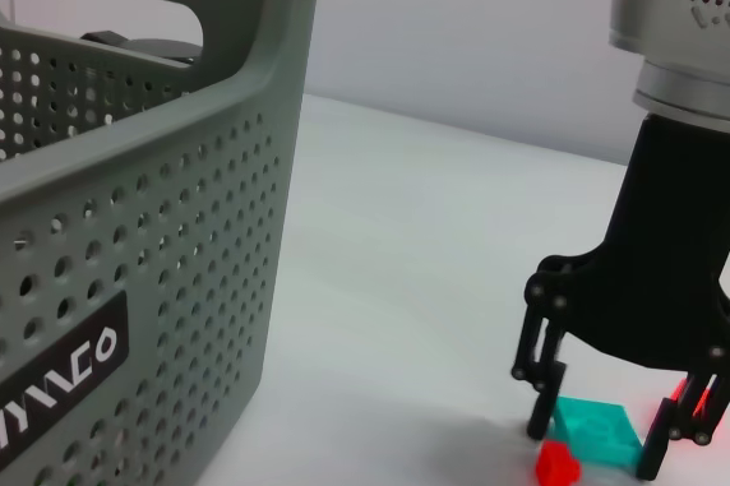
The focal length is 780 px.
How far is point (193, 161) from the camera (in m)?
0.206
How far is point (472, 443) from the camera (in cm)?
34.0
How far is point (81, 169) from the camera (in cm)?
15.0
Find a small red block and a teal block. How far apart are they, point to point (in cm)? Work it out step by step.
Small red block: pixel (558, 470), depth: about 31.1 cm
Teal block: pixel (597, 431), depth: about 33.9 cm
Offset in the image plane: about 2.7 cm
Depth offset = 33.9 - 31.1 = 2.8 cm
Distance = sqrt(offset in the image plane^2 + depth offset^2) = sqrt(2.7^2 + 2.8^2) = 3.9 cm
